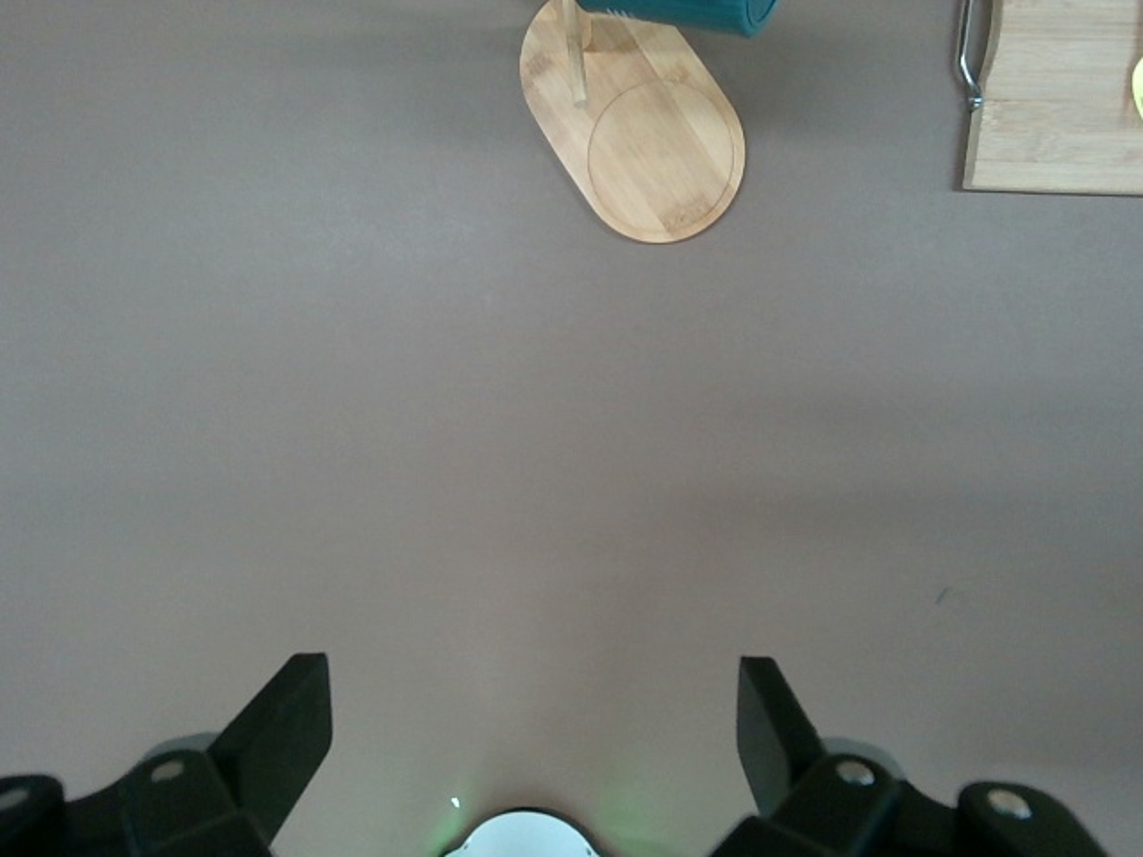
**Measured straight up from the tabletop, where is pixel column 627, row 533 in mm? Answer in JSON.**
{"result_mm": 0}

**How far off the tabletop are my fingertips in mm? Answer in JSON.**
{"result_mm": 463}

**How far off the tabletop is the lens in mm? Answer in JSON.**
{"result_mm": 612}

